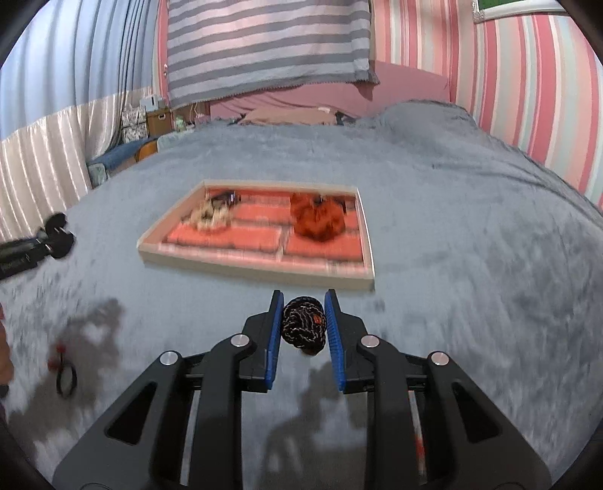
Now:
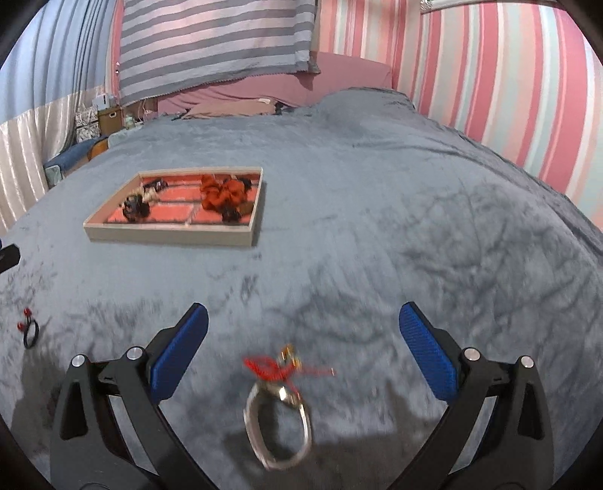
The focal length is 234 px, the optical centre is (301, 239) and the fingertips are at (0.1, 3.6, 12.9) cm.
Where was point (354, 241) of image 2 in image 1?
[471, 286]
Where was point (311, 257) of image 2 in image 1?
[438, 308]
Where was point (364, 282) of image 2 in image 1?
[487, 335]
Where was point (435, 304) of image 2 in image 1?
[540, 354]
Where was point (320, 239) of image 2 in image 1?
[440, 283]
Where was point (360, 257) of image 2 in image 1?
[480, 306]
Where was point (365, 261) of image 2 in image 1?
[485, 310]
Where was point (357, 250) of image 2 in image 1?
[476, 297]
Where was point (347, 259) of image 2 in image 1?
[469, 309]
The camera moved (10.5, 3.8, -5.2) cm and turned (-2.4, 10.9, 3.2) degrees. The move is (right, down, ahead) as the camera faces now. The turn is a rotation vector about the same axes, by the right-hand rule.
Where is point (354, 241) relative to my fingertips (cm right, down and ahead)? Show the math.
In image 1: (471, 286)
Lens distortion: too large to triangulate
Depth: about 34.8 cm
Right of the camera = (x - centre x) * depth / focal length = (354 - 301) * 34.8 / 234 = 7.9 cm
Down from the camera = (y - centre y) * depth / focal length = (241 - 239) * 34.8 / 234 = 0.3 cm
Offset = (right, down, depth) - fingertips = (7.9, 0.3, 34.8) - (0.1, 3.6, 12.9) = (7.8, -3.3, 21.9) cm
Would closing now pinch that exact spot? no
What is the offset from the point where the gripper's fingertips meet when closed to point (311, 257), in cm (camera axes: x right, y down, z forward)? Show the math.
In image 1: (438, 308)
Lens distortion: too large to triangulate
Depth: about 31.9 cm
Right of the camera = (x - centre x) * depth / focal length = (311 - 301) * 31.9 / 234 = 1.4 cm
Down from the camera = (y - centre y) * depth / focal length = (257 - 239) * 31.9 / 234 = 2.5 cm
Offset = (right, down, depth) - fingertips = (1.4, 2.5, 31.9) - (0.1, 3.6, 12.9) = (1.3, -1.1, 19.0) cm
Would closing now pinch that exact spot? no
